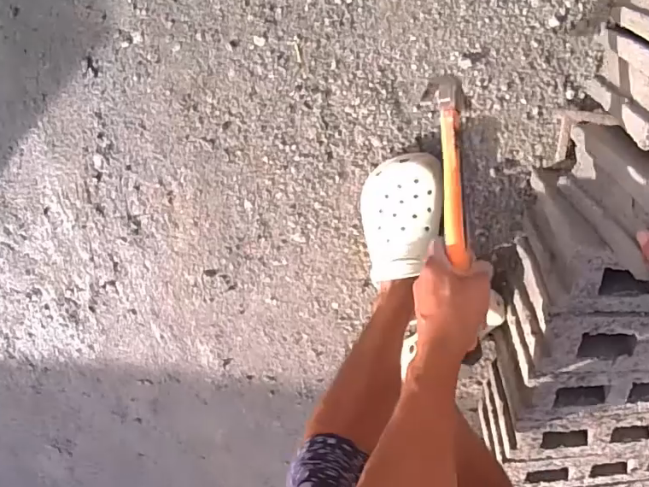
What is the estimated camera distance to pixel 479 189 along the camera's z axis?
723mm

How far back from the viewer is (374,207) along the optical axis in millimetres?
723

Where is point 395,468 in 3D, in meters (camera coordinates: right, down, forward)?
(0.046, 0.157, 0.344)

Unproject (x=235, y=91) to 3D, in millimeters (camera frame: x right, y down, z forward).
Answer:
(-133, -212, 707)

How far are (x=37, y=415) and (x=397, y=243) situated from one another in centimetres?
101.7

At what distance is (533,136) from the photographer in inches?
26.31

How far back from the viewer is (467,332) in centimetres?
45.3

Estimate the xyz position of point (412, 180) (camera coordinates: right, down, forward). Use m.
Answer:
(0.110, -0.082, 0.672)

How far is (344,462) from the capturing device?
1.480 ft

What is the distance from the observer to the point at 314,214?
2.559ft

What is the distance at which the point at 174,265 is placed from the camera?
0.868 metres

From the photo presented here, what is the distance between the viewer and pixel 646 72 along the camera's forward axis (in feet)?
1.498

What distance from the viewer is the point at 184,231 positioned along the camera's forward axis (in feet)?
2.737
